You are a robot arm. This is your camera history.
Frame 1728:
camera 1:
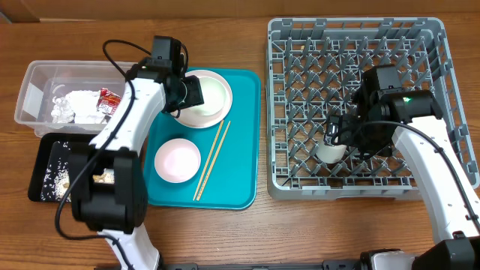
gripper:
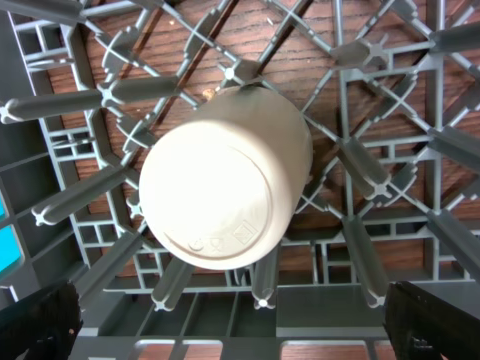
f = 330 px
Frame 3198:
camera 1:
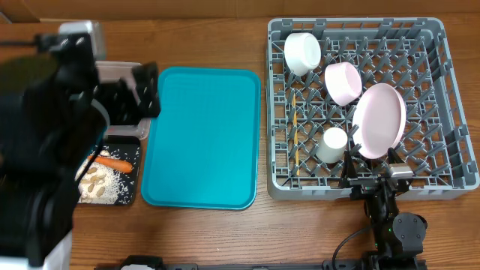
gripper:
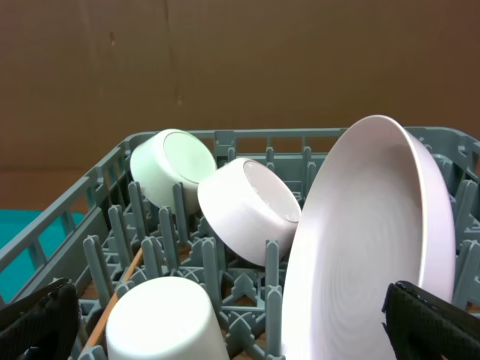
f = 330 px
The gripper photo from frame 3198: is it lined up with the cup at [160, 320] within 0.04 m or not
no
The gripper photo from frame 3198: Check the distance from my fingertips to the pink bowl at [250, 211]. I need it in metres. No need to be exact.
The distance separating the pink bowl at [250, 211] from the fingertips is 0.19 m.
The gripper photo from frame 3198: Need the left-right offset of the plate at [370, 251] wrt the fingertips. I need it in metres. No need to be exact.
Lining my fingers up with the plate at [370, 251] takes a sideways move of 0.09 m right.
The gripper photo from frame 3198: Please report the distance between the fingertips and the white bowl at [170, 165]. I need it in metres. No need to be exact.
The white bowl at [170, 165] sits 0.30 m from the gripper's fingertips.
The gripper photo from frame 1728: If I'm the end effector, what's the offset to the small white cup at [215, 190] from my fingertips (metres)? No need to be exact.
Expressed in the hand's own frame, the displacement to the small white cup at [215, 190] is 0.01 m left, 0.02 m up and 0.03 m forward.
